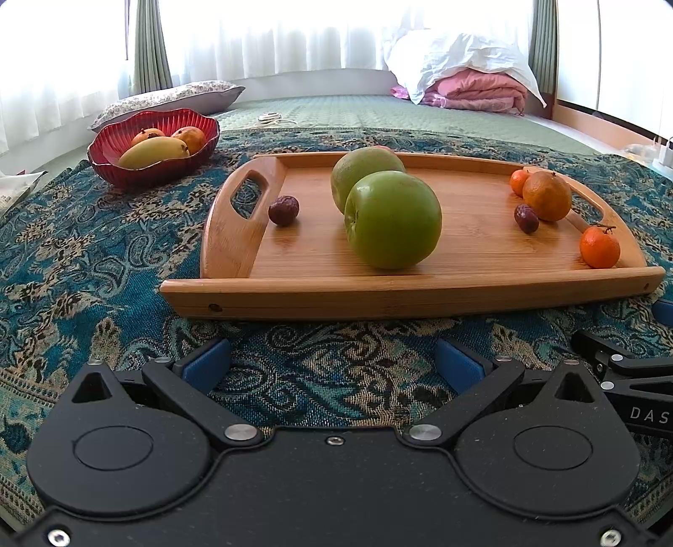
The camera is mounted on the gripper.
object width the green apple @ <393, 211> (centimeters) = 5.6
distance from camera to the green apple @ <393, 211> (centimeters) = 16.2
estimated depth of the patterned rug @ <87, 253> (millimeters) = 237
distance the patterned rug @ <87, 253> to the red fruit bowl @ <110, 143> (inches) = 10.5
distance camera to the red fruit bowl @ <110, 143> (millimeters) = 386
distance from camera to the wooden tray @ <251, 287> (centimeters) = 15.3
